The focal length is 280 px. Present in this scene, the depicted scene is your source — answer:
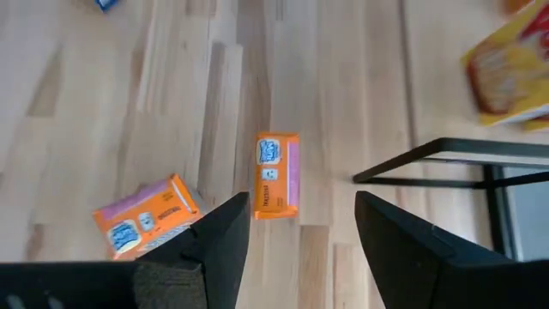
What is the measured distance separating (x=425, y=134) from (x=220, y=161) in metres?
0.239

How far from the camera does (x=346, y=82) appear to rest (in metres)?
0.415

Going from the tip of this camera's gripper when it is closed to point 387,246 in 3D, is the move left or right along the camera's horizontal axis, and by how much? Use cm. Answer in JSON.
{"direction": "right", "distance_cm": 2.0}

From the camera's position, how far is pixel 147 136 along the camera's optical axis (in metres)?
0.356

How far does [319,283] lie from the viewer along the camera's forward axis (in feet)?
1.131

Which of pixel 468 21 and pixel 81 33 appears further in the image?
pixel 81 33

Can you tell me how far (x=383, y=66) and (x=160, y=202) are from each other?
375mm

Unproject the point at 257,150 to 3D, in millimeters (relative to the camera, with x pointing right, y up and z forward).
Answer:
(-20, 4, 245)

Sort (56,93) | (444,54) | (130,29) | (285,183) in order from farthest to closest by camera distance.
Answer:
(130,29) → (56,93) → (444,54) → (285,183)

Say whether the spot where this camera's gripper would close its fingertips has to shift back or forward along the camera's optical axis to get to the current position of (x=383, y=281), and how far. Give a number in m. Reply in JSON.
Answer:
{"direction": "back", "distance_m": 0.026}

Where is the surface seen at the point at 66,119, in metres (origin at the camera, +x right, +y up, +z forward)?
(-0.268, 0.044, 0.345)

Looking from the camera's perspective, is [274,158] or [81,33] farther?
[81,33]

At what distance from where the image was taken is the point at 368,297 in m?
0.350

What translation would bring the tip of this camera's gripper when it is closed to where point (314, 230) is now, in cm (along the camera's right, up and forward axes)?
(3.3, -7.9, 25.0)

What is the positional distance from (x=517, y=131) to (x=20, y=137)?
0.542 m

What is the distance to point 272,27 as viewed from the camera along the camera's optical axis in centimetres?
41.8

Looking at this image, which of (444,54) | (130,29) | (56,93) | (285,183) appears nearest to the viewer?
(285,183)

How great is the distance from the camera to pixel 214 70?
1.277 ft

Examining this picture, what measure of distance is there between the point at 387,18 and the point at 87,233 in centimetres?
52.5

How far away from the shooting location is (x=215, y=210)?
0.087 meters

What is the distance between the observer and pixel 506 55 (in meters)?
0.223

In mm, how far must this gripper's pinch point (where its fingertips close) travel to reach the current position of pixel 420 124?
185

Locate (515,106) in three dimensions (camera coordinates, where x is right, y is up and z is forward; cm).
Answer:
(18.9, 3.9, 22.1)

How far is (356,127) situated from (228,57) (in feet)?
0.683

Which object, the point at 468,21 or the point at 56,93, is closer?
the point at 468,21

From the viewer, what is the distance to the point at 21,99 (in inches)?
13.49

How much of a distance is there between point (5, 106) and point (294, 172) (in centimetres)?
37.0
